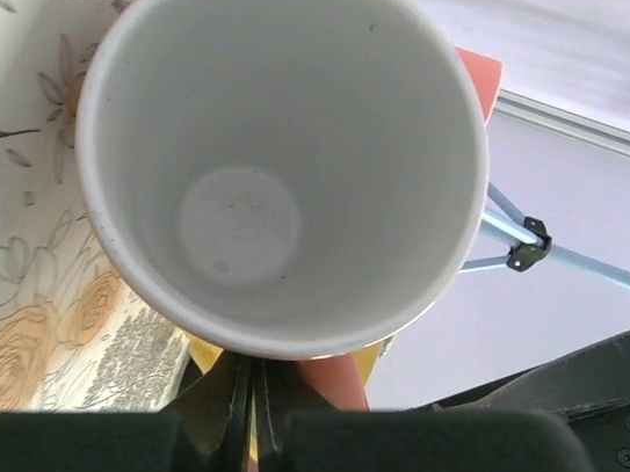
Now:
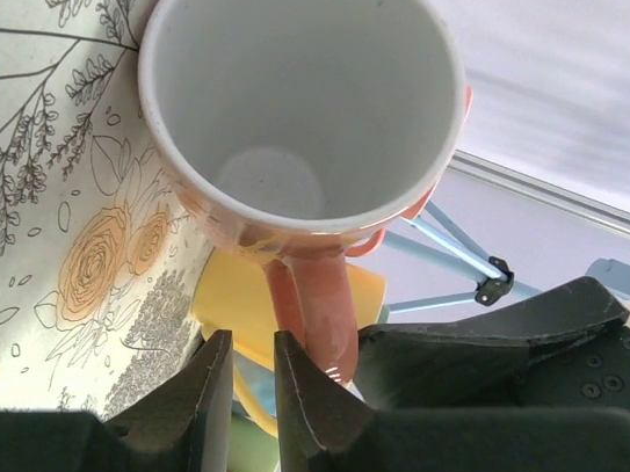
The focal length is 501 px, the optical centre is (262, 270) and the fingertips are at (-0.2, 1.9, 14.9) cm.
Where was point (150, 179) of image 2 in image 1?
[74, 253]
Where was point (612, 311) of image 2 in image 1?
out of view
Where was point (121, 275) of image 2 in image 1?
[55, 359]
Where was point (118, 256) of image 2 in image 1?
[44, 346]
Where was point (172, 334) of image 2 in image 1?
[155, 359]
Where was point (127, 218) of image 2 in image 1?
[45, 308]
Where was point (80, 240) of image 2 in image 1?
out of view
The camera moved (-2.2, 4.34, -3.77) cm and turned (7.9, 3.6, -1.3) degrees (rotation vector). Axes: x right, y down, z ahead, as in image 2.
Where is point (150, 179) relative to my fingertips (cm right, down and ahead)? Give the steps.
In image 1: (74, 253)
Lens distortion: small
With the camera's turn undone = (74, 253) rotated by (-7.9, -3.6, 1.3) degrees = (36, 318)
Shift in y = 318 − 179 = 139 px
Pixels from centre = 318 − 270 = 48 px
Depth = (focal length × move down − pixels from centre × move ahead) / shift = (501 × 4.34 − 48 × (-3.77)) / 139 = (2174.34 − (-180.96)) / 139 = 2355.3 / 139 = 16.9 cm
Right of the camera = (x − centre x) × depth / focal length = (150 − 262) × 16.9 / 501 = -3.8 cm
Down from the camera = (y − centre y) × depth / focal length = (179 − 270) × 16.9 / 501 = -3.1 cm
Offset = (right, down, depth) − fingertips = (-3.8, -3.1, 16.9) − (-0.2, 1.9, 14.9) = (-3.6, -5.0, 2.0) cm
Would the fingertips close on that exact spot? no
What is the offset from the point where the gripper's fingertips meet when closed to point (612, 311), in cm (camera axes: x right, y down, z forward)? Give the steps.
In image 1: out of view, so can't triangulate
Depth ≈ 18.1 cm
Right of the camera ≈ 12.8 cm
Down from the camera ≈ 1.5 cm
Offset = (right, down, depth) − fingertips = (12.8, 1.5, 18.1) − (-0.2, 1.9, 14.9) = (13.0, -0.4, 3.2) cm
Would the fingertips close on that exact spot? no
